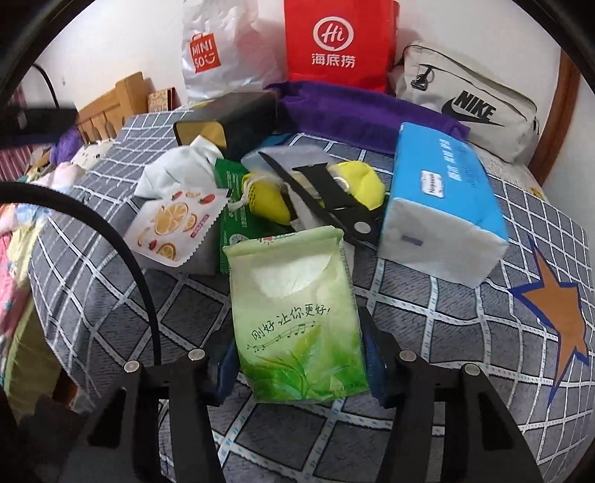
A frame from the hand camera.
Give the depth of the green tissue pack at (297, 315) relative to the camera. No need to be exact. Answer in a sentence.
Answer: The depth is 84 millimeters.
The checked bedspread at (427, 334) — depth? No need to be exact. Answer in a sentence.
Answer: I'd say 123 millimeters.
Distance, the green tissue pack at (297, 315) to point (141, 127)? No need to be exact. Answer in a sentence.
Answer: That's roughly 536 millimeters.
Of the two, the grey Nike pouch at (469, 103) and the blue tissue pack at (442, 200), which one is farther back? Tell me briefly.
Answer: The grey Nike pouch.
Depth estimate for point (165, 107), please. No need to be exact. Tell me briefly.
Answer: Somewhere near 647 millimeters.
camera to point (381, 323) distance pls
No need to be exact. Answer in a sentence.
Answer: I'd say 131 millimeters.
